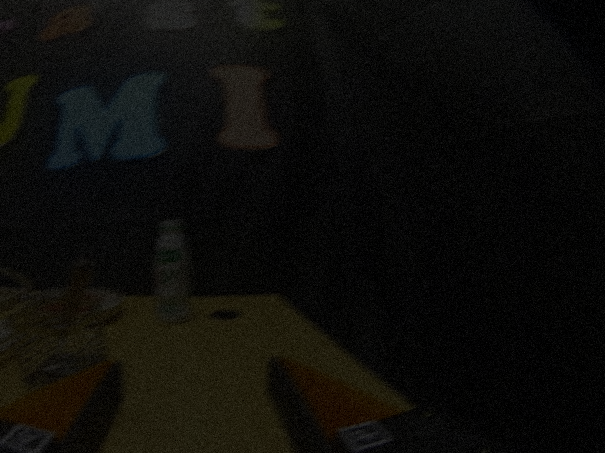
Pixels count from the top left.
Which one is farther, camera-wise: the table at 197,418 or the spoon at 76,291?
the table

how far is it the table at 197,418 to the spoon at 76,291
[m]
approximately 0.153 m

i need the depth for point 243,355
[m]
approximately 0.339 m

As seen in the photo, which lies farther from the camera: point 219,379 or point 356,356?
point 356,356

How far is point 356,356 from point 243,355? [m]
approximately 0.562 m

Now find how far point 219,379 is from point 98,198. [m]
approximately 0.614 m

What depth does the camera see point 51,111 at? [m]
approximately 0.590 m

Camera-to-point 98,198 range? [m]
approximately 0.624 m

